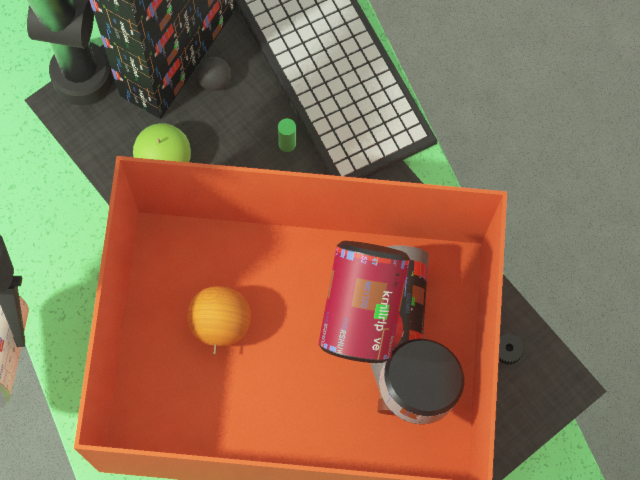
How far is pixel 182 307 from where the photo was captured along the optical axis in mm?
1485

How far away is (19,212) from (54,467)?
2.984 feet

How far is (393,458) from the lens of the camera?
1.438m

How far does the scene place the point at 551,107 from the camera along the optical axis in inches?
99.67

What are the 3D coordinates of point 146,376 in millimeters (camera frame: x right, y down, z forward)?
(-190, 150, 1461)

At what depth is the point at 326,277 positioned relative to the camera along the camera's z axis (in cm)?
149.8

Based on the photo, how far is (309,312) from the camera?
58.48 inches

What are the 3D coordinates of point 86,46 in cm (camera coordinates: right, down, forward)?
(-25.1, -20.8, 143.3)

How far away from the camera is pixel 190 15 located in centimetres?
145.8

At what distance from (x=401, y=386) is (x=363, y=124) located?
336mm

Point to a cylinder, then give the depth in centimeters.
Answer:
(287, 135), 149.7 centimeters

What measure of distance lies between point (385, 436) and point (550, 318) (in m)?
1.025

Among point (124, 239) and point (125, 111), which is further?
point (125, 111)

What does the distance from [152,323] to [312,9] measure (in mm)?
420

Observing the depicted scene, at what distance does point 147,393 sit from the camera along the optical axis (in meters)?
1.455

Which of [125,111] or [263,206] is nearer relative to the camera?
[263,206]

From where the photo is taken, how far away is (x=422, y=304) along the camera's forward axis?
144.6 cm

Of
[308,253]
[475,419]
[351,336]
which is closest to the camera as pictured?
[351,336]
